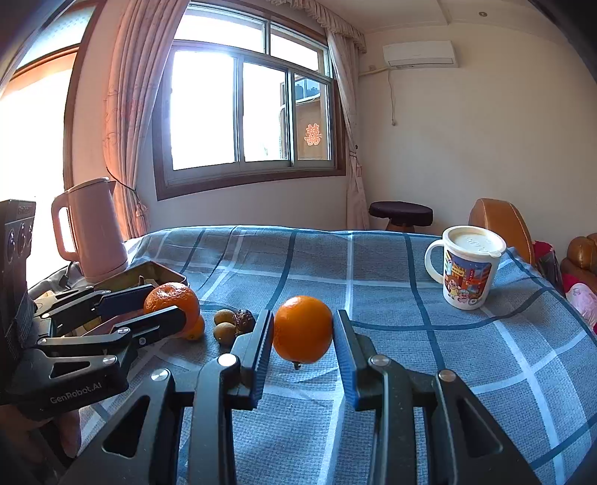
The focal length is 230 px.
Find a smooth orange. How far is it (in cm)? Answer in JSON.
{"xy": [303, 319], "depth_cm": 11.5}
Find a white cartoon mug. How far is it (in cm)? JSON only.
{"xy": [473, 251], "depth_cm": 22.8}
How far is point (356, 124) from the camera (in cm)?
207.0
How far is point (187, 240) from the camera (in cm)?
46.0
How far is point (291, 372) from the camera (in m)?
0.20
